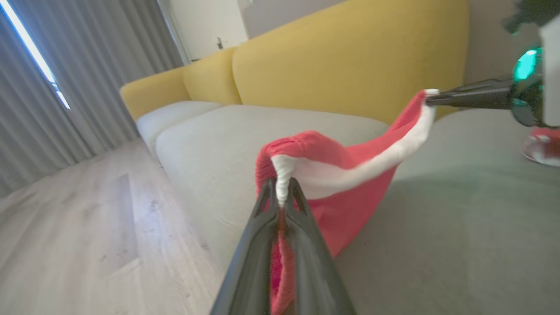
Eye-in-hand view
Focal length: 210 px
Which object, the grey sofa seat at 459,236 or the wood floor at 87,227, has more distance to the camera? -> The farther one is the wood floor.
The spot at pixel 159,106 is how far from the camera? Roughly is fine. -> Approximately 222 cm.
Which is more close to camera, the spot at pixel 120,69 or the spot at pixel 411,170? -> The closer one is the spot at pixel 411,170.
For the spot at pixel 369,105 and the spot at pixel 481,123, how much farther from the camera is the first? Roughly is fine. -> Close to 26 cm.
